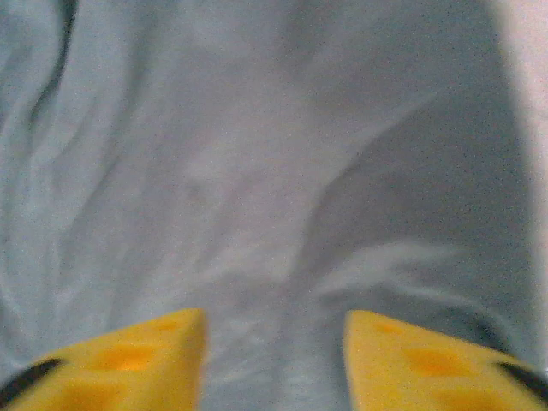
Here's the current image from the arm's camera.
### from the fingertips, is the grey cloth seen at <257, 171> under 1.9 inches away
Answer yes or no.
No

